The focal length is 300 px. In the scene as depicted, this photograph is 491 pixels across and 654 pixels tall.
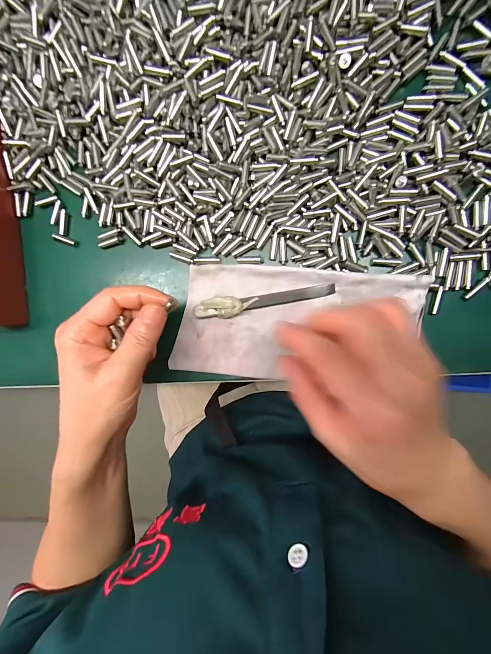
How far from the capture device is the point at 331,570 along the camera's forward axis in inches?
5.53

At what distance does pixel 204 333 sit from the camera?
0.25 meters

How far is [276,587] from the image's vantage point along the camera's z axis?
0.14m

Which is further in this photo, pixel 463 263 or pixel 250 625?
pixel 463 263

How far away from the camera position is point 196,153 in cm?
23.1

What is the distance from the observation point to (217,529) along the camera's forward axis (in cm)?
17.4

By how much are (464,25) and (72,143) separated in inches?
12.32

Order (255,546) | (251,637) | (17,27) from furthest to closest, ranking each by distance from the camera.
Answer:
(17,27), (255,546), (251,637)

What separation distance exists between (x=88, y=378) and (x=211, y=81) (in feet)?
0.74

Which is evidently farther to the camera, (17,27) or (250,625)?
(17,27)

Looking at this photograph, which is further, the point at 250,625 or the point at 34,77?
the point at 34,77

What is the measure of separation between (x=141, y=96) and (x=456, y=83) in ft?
0.77

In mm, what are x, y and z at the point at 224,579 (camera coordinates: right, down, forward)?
(-11, 125, 148)

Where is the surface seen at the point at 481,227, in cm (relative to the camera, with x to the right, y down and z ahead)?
(17.2, -7.3, 22.0)

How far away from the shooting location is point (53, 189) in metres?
0.26

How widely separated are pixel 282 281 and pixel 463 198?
143mm

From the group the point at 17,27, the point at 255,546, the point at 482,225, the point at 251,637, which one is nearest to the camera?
the point at 251,637

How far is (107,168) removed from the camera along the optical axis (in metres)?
0.25

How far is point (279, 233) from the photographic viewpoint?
23.8 centimetres

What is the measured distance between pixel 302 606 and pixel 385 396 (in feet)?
0.32

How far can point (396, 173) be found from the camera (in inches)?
8.60

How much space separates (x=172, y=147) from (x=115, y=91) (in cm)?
6.2

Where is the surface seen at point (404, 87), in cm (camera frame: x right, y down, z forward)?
(12.1, -18.2, 22.8)
